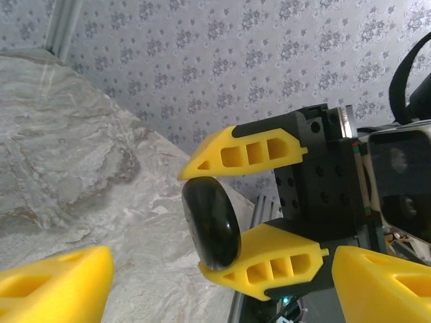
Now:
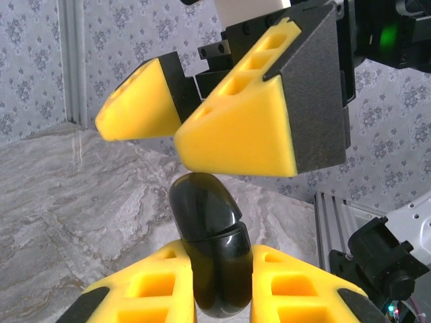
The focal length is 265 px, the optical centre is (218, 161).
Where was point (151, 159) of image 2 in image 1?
[124, 119]
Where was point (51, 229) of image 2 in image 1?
[12, 157]
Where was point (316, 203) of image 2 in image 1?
[257, 203]
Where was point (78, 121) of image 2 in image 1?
[57, 53]
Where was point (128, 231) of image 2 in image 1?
[88, 181]
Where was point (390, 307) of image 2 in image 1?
[285, 300]
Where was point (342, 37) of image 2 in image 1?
moved
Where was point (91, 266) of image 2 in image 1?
[47, 204]
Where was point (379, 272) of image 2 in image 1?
hidden
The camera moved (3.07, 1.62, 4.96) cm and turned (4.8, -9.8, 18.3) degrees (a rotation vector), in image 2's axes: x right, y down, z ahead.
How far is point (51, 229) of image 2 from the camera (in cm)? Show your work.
Same point in image 1: (12, 157)
Lens distortion: small
Without the rotation = (12, 157) rotated by (-4.8, 9.8, -18.3) degrees = (86, 230)
Parallax in x = 86 - 51 = 35 px
Pixels from centre = 86 - 218 = -132 px
Depth = (focal length * move right - pixels from centre * move ahead) / parallax = (265 * 3.07 - (-132) * 4.96) / 35 = (813.55 - (-654.72)) / 35 = 1468.27 / 35 = 42.0 cm
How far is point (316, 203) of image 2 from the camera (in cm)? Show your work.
Same point in image 1: (257, 203)
Lens distortion: small
Without the rotation = (257, 203) rotated by (-4.8, 9.8, -18.3) degrees = (321, 205)
Parallax in x = 321 - 316 = 5 px, too small to triangulate
Depth by eye: about 66.9 cm
